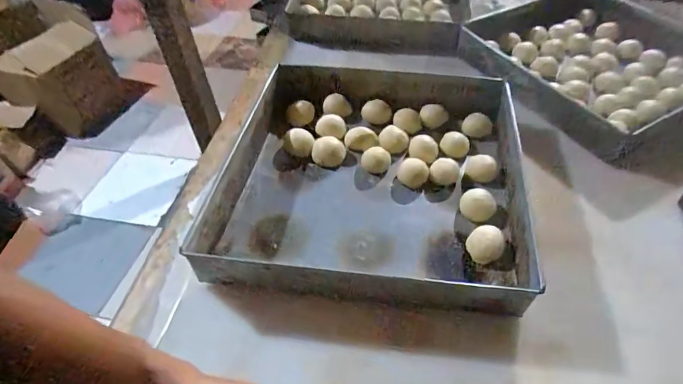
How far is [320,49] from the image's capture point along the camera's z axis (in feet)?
3.134

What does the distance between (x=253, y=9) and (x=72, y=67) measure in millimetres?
990

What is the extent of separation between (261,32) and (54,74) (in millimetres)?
1060

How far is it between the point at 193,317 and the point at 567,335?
464 mm

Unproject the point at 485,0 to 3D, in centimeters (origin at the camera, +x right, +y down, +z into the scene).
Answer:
(42.2, -55.7, 115.6)

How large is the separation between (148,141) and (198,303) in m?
1.916

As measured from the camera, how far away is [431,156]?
66.9 centimetres

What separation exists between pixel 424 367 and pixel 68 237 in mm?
1841

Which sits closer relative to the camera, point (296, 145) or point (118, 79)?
point (296, 145)

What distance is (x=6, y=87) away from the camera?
7.570 feet

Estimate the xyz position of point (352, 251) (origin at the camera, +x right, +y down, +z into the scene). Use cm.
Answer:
(1.8, 8.1, 56.4)

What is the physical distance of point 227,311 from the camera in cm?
52.9

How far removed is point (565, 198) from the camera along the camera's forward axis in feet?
1.998

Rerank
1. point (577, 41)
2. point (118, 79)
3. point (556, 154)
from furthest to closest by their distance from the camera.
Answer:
1. point (118, 79)
2. point (577, 41)
3. point (556, 154)

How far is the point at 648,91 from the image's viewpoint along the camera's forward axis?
2.518 ft

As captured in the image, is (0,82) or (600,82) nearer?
(600,82)

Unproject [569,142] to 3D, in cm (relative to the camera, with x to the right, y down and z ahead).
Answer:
(42.2, -9.1, 72.1)

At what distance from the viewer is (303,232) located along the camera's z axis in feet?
1.923

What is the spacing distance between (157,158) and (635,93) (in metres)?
2.075

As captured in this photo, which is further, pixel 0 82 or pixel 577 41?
pixel 0 82

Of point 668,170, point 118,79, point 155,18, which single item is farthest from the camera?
point 118,79

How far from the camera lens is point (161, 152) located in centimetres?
219.1

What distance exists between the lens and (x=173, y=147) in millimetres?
2184
